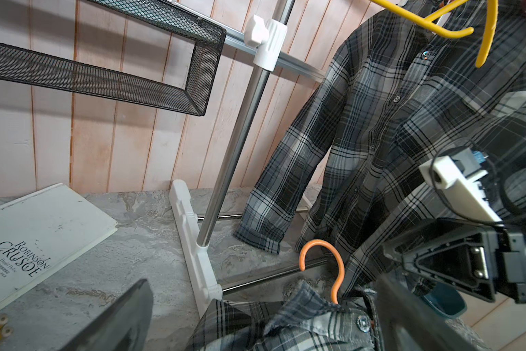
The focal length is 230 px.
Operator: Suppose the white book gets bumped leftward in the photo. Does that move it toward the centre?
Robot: no
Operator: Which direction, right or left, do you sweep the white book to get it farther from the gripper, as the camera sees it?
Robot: left
